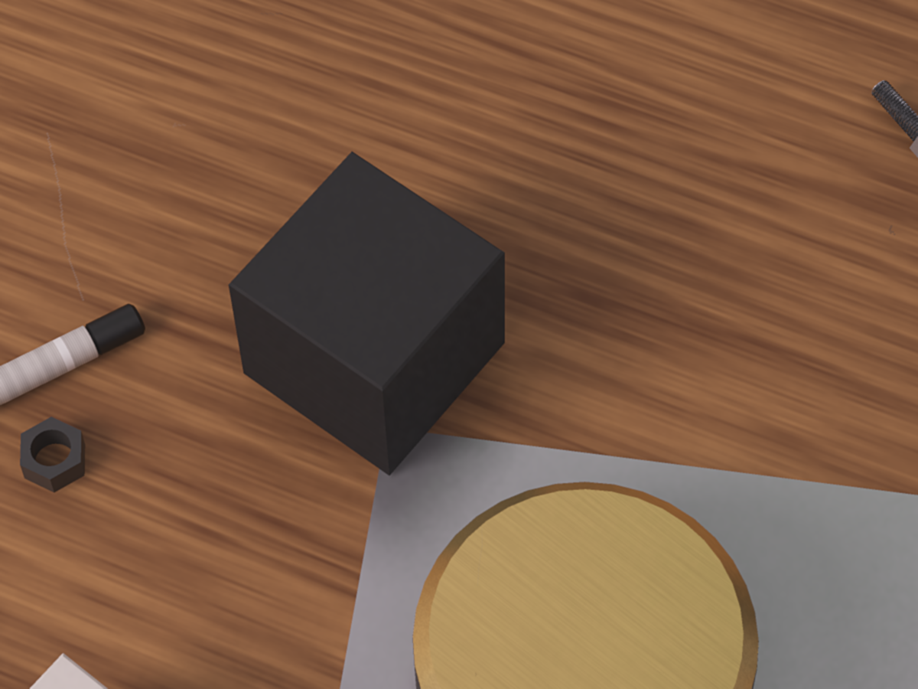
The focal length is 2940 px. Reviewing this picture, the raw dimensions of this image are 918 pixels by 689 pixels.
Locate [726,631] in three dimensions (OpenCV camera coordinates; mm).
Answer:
(65, 70, 720)

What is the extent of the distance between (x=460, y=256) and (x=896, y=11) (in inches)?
6.86

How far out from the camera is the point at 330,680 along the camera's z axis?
754 millimetres

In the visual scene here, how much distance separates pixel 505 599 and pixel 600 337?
0.338ft

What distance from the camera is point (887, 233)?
0.81 meters

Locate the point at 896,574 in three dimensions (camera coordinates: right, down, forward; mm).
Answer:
(114, 60, 765)

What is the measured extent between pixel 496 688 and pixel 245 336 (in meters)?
0.12

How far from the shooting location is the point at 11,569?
770 mm

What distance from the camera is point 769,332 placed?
0.80 m

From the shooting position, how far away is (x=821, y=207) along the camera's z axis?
819 mm

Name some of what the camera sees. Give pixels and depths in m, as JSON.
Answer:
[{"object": "nut", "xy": [47, 437], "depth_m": 0.784}]

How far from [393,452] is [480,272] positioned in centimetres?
5.5

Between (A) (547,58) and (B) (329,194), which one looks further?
(A) (547,58)

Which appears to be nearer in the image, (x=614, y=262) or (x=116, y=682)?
(x=116, y=682)

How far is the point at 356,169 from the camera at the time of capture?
76.6 centimetres

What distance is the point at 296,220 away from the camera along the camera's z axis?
75.9cm

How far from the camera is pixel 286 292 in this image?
0.75 metres
